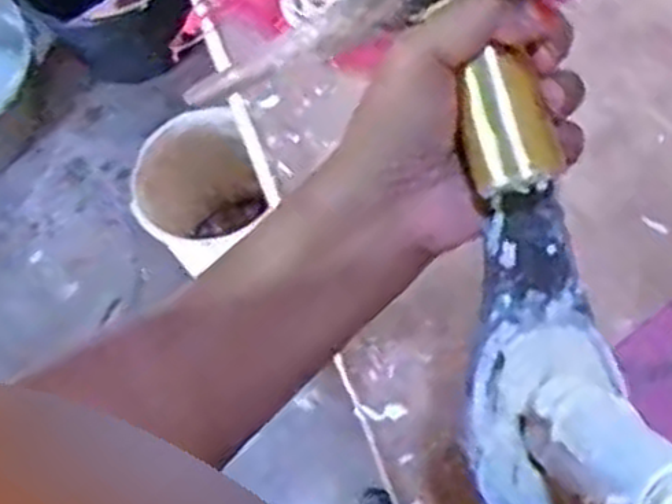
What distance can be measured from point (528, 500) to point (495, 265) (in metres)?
0.092

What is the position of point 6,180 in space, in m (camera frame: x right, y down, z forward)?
(-0.598, -0.136, 1.850)

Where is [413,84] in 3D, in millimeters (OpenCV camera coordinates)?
(28, -60, 345)

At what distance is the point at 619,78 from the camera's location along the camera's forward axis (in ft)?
2.043

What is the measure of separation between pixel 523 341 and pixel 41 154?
1.591m

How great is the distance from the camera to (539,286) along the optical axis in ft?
1.256

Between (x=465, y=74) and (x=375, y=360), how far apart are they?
26.4 cm

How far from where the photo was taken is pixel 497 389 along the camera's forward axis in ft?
1.246

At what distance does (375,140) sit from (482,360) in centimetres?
9.7

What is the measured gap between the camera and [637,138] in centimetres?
60.9

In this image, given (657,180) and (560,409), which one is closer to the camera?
(560,409)

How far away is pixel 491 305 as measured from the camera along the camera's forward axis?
1.247 feet

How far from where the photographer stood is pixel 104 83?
5.932 ft

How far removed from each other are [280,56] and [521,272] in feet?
0.463

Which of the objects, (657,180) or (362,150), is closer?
(362,150)

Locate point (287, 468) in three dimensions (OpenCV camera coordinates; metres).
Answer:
(-0.070, 0.332, 1.563)

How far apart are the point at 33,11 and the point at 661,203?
1506mm

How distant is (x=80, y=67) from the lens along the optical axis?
181.9 centimetres

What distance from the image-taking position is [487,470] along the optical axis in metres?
0.377

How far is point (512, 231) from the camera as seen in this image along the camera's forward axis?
0.382 metres
